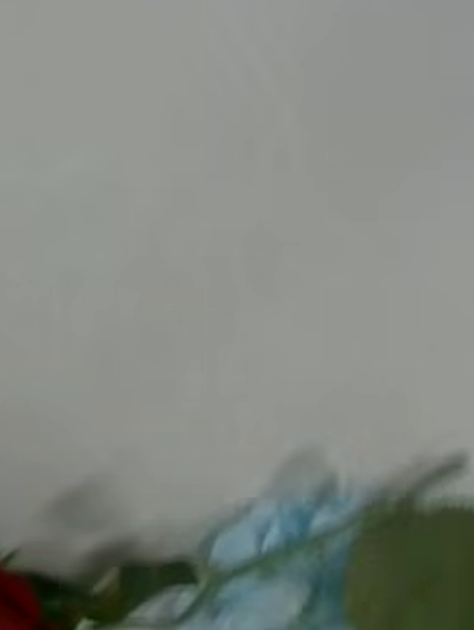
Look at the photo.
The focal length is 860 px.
Give the depth of point (296,161) relative to the camera.
32.5 cm
How far off is point (431,409) from whoever took this picture?
43.1 cm
Given 40 cm, is point (229,157) nearer the camera than that?
yes
If I'm looking through this camera, how far away is point (381,583)?
40.0 cm
Point (381,583) and point (177,498): distance?
11.1 cm
How far does point (288,229) lie from the point of view of this shot?
33.6 cm
